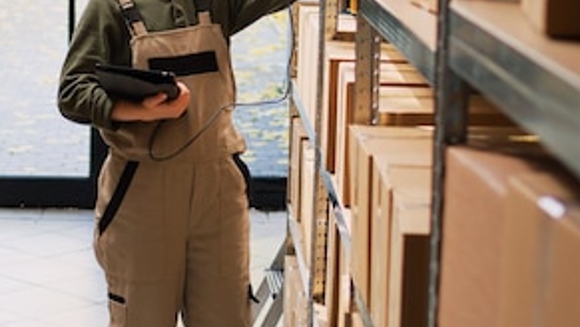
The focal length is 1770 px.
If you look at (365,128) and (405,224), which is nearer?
(405,224)

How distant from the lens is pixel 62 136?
306 inches

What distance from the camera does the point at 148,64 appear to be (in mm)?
4115

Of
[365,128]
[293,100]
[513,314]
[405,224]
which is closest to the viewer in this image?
[513,314]

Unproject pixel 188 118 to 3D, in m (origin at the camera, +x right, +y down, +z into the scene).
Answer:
(-0.24, -0.10, 4.10)

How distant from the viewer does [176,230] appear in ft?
13.6

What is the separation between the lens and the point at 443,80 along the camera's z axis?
2.03 metres

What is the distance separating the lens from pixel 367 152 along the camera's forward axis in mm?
2710

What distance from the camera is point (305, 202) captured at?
473cm

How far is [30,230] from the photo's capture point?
7359 millimetres

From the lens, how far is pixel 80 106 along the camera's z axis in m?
4.04

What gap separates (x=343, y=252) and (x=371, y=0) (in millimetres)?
746

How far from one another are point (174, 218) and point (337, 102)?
2.16ft

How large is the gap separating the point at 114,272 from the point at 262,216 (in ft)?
11.5

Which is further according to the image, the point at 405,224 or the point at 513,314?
the point at 405,224

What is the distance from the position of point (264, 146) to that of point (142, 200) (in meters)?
3.71

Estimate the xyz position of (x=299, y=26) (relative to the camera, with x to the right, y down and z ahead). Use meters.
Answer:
(0.03, -0.38, 4.95)

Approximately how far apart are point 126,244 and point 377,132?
4.38ft

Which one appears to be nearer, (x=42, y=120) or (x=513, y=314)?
(x=513, y=314)

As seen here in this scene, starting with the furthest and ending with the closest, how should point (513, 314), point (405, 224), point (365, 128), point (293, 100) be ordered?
point (293, 100), point (365, 128), point (405, 224), point (513, 314)

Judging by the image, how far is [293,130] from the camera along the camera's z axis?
5.49 meters

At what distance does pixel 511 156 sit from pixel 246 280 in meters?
2.47

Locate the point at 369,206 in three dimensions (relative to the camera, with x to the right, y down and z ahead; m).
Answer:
(0.12, 0.07, 2.70)
